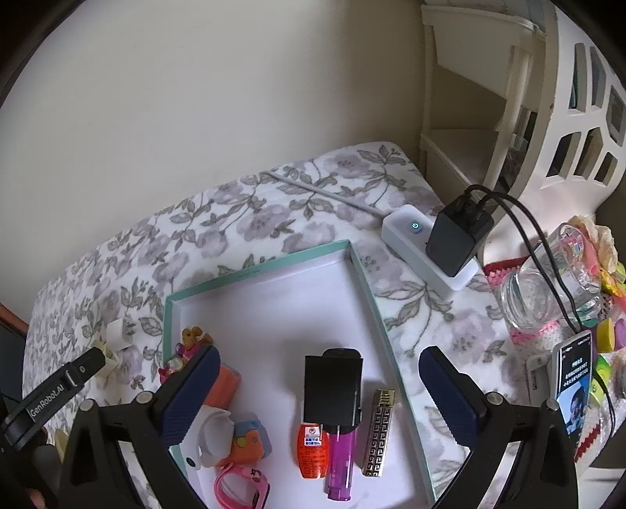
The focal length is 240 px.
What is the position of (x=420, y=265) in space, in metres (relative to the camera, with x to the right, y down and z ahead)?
(0.107, -0.011, 0.236)

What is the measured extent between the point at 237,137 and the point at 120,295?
13.25 inches

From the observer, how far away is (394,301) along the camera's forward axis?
0.782 feet

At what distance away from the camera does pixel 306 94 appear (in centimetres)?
31.0

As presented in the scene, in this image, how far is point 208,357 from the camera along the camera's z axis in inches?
3.66

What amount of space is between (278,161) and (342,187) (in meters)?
0.147

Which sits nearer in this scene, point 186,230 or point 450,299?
point 450,299

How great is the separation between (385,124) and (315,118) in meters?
0.136

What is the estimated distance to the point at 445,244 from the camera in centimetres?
18.8

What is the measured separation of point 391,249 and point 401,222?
35 mm

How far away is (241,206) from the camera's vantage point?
34.9cm

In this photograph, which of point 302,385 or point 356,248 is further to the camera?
point 356,248

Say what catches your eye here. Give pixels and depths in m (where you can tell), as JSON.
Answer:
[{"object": "orange lighter", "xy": [312, 450], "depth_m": 0.160}, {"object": "black case", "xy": [333, 385], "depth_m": 0.155}, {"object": "glass jar", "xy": [539, 297]}, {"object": "white power strip", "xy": [407, 231], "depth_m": 0.244}, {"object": "white shelf", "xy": [469, 117], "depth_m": 0.352}, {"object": "black adapter", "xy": [457, 239], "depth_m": 0.170}]

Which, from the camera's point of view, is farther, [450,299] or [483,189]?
[450,299]

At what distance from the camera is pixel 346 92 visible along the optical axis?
1.040 ft

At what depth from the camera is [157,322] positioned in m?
0.271

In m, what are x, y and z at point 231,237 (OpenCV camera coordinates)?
(-0.121, -0.054, 0.318)

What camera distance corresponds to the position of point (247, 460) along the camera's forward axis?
0.159m
